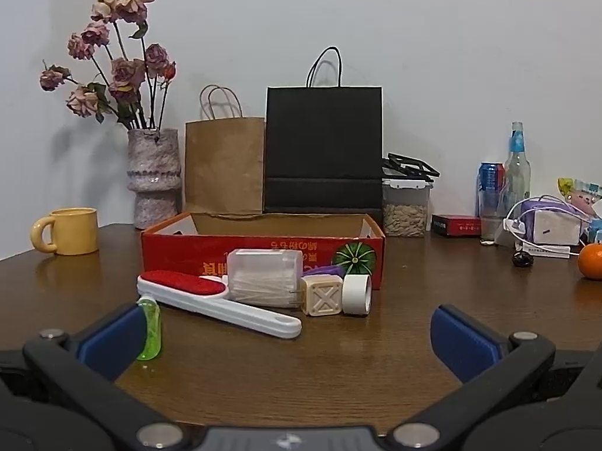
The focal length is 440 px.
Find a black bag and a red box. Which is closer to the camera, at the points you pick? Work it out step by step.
Black bag: pixel (323, 153), depth ≈ 92.5 cm
Red box: pixel (189, 243), depth ≈ 56.8 cm
Compare the depths: 56.8 < 92.5
Closer to the camera: red box
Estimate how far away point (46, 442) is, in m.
0.048
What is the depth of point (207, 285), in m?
0.489
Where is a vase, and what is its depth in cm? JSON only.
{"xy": [154, 171], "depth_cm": 97.2}
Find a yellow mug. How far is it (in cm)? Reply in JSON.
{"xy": [72, 224], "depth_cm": 72.2}
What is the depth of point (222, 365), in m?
0.358
